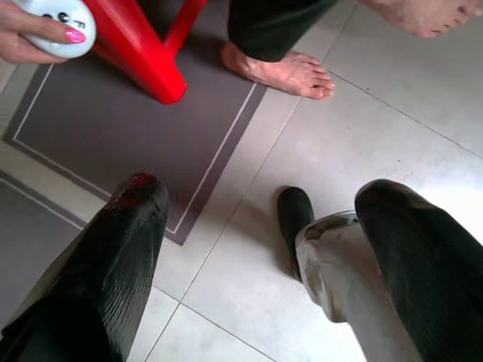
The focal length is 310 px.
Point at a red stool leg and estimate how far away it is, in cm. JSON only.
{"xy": [126, 35], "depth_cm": 40.1}
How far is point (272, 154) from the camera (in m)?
0.64
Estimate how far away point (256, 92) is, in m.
0.64
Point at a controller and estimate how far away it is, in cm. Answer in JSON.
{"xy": [72, 13], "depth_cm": 29.6}
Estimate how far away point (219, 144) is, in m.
0.65
